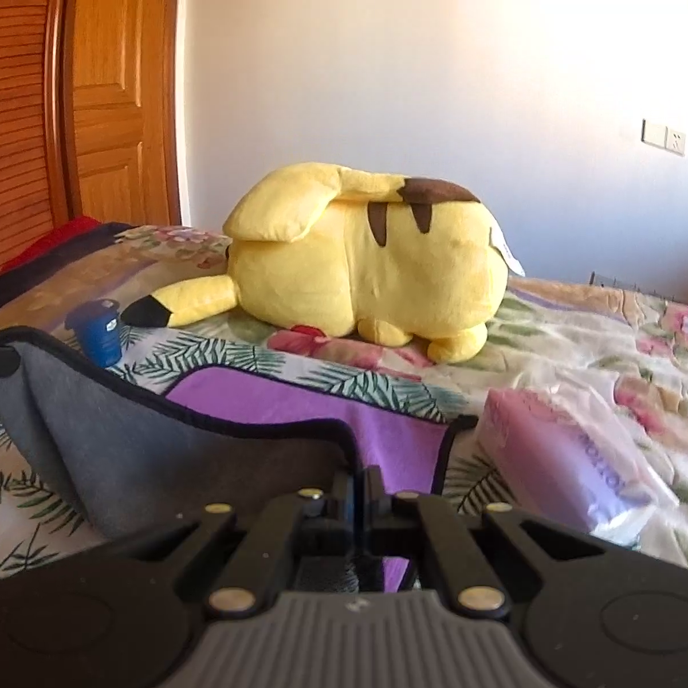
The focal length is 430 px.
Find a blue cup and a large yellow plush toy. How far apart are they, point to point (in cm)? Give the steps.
Blue cup: at (102, 338), depth ≈ 41.2 cm
Large yellow plush toy: at (369, 270), depth ≈ 50.5 cm
Offset in the image plane ≈ 31.2 cm
Depth offset = 50.5 - 41.2 = 9.3 cm
Straight-line distance = sqrt(offset in the image plane^2 + depth offset^2) = sqrt(31.2^2 + 9.3^2) = 32.6 cm
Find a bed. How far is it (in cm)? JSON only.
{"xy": [557, 349], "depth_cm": 54.8}
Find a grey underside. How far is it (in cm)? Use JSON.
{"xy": [157, 447], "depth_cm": 18.0}
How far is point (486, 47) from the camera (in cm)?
102.9
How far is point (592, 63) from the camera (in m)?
0.927
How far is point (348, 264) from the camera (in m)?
0.510
